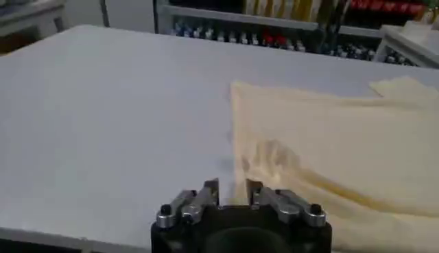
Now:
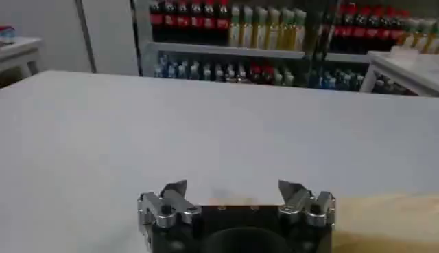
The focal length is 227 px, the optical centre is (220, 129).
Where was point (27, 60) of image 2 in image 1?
[53, 18]
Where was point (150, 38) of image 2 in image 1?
[167, 1]
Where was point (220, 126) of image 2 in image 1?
[237, 79]
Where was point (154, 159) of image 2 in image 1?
[184, 98]
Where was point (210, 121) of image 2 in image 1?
[228, 74]
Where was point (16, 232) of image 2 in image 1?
[92, 134]
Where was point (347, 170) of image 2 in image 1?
[340, 117]
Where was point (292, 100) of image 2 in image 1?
[301, 63]
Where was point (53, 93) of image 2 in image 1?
[90, 44]
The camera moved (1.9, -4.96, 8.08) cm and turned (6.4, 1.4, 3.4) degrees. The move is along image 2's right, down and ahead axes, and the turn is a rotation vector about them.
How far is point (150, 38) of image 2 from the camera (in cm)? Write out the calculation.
In image 1: (167, 1)
Lens distortion: small
Corrected for the turn = (167, 1) rotated by (-6.4, -1.4, -3.4) degrees = (158, 35)
Disparity in x = 158 - 150 = 8 px, too small to triangulate
Depth: about 127.1 cm
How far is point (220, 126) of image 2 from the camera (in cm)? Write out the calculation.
In image 1: (237, 79)
Lens distortion: small
Corrected for the turn = (237, 79) rotated by (-6.4, -1.4, -3.4) degrees = (229, 104)
Disparity in y = 104 - 126 = -22 px
Pixels from centre = 104 - 129 = -25 px
Depth = (focal length * move down - pixels from centre * move ahead) / disparity = (227 * (-4.96) - (-25) * 8.08) / (-22) = (-1125.92 - (-202)) / (-22) = -923.92 / (-22) = 42.0 cm
